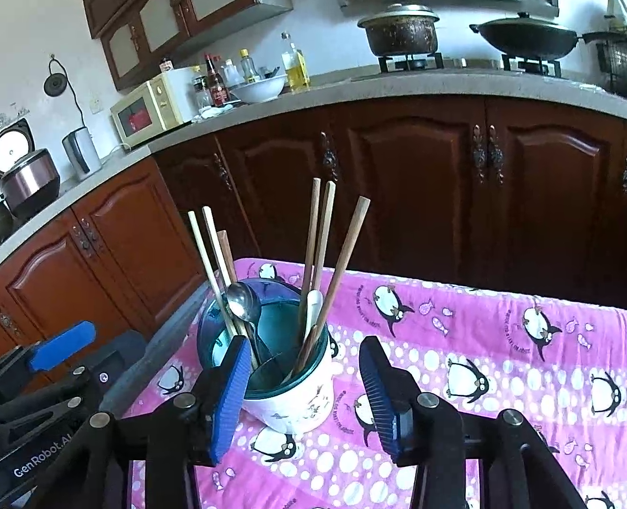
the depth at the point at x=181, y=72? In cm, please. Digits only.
108.8
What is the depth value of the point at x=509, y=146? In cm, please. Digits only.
55.0
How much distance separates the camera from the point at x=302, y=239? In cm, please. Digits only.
102.3
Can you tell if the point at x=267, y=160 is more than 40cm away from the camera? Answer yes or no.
Yes
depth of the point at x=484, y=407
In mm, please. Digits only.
247
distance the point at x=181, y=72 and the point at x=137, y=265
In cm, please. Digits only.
91.1
